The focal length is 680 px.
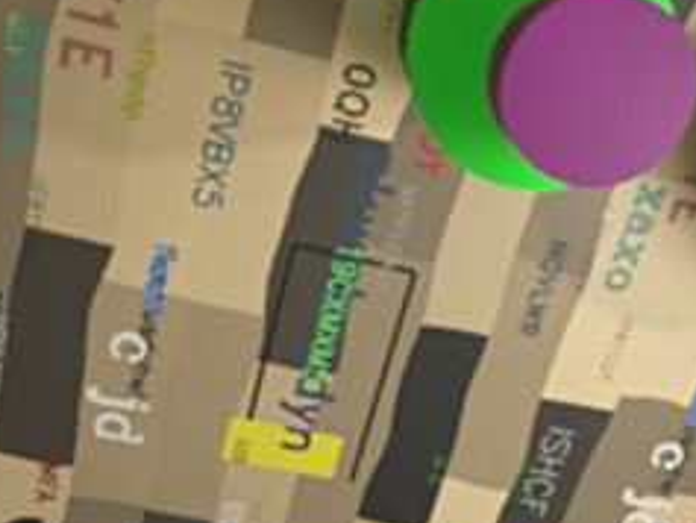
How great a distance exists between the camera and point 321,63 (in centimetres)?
20.0

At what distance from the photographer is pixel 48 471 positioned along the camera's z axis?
0.262m

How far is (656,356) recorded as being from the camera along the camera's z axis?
0.779ft

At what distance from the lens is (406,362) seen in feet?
0.790

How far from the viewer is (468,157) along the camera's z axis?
129 mm

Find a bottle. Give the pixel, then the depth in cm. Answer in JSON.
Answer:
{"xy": [562, 66], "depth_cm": 9.3}

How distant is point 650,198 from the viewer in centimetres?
21.3

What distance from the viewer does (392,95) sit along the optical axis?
20.3cm

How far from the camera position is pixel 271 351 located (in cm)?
24.0
